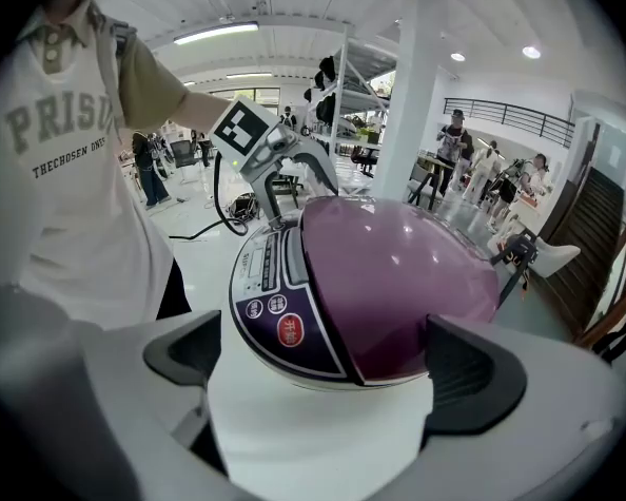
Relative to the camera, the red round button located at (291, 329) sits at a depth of 4.3 inches.
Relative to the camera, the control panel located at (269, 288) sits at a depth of 5.3 inches.
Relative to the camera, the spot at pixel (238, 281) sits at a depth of 6.0 inches.
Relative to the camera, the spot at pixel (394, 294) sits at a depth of 4.3 inches.
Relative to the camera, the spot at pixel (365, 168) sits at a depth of 107.3 inches.
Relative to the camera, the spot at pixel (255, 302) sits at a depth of 5.1 inches.
